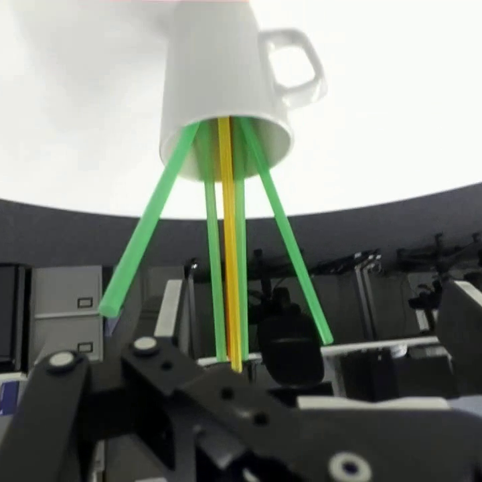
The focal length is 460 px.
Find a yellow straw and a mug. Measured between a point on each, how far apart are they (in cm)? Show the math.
Yellow straw: at (225, 156), depth ≈ 32.1 cm
Mug: at (219, 75), depth ≈ 27.6 cm
Gap in the image plane ≈ 4.0 cm
Depth gap = 32.1 - 27.6 = 4.5 cm
Distance = √(gap in the image plane² + depth gap²) = √(4.0² + 4.5²) = 6.0 cm
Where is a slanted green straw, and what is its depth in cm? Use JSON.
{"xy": [208, 181], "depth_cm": 33.2}
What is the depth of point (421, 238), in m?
3.48
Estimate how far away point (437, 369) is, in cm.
368.9
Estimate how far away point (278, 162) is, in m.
0.32
